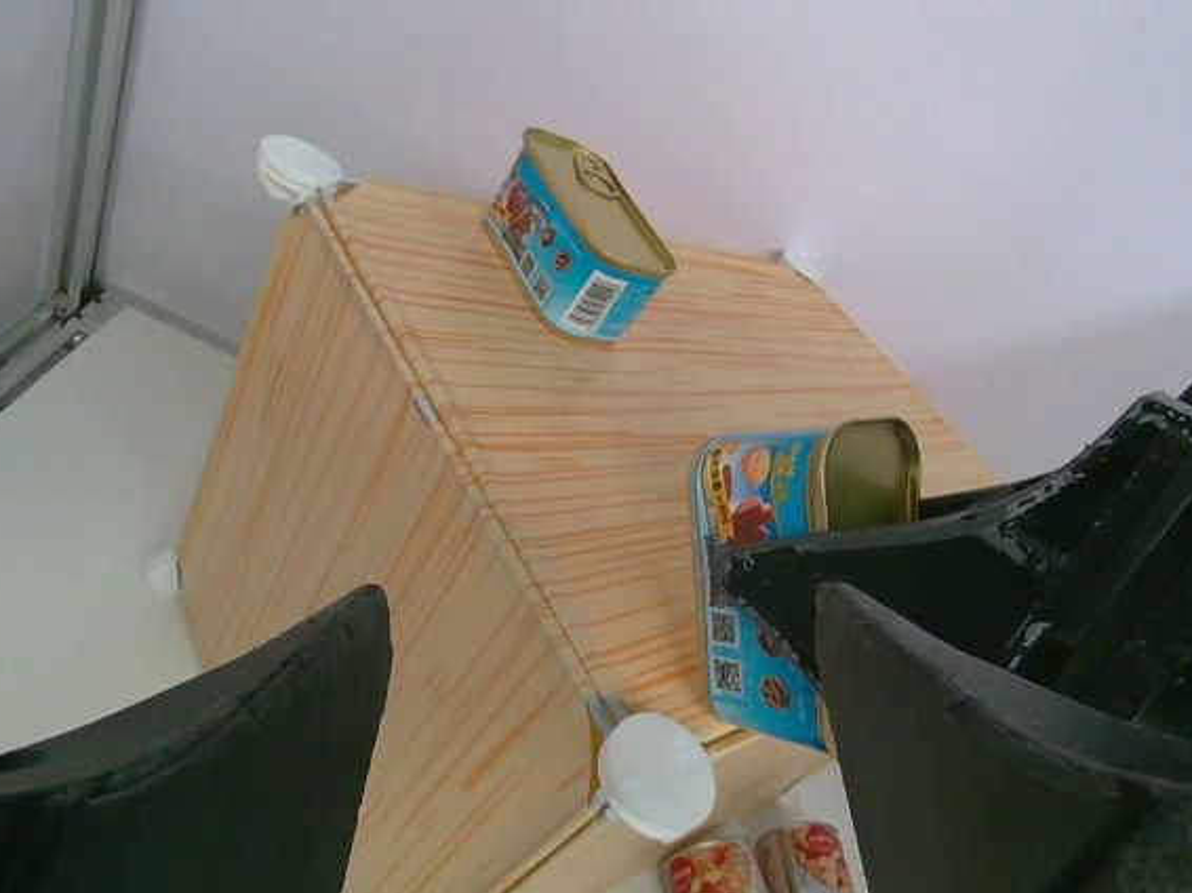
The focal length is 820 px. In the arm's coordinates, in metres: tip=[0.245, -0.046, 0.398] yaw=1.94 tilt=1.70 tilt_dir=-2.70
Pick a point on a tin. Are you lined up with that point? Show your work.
Tin: at (590, 262)
Where the gripper would land if it went straight down: (430, 812)
Error right in the picture ~ 0.017 m
Error up in the picture ~ 0.242 m
Picture right, in the arm's axes = (cos(yaw), sin(yaw)) = (cos(1.94), sin(1.94)) = (-0.361, 0.933)
Picture up, in the arm's axes = (-sin(yaw), cos(yaw)) = (-0.933, -0.361)
Move = error right * picture right + error up * picture up = 0.017 * (-0.361, 0.933) + 0.242 * (-0.933, -0.361) = (-0.232, -0.072) m
New position = tip + move = (0.245, -0.046) + (-0.232, -0.072) = (0.013, -0.118) m
Length of the move = sqrt((-0.232)**2 + (-0.072)**2) = 0.243 m
Lined up (within 0.02 m)? 0.243 >= 0.02, so no
